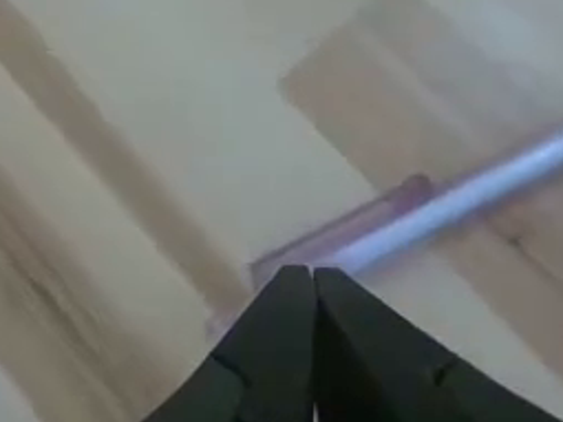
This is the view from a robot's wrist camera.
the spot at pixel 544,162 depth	154 mm
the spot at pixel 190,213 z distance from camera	159 mm
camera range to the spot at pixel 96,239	161 mm
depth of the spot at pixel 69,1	168 mm
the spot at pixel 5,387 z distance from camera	159 mm
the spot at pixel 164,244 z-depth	159 mm
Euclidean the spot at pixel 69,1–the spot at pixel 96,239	58 mm
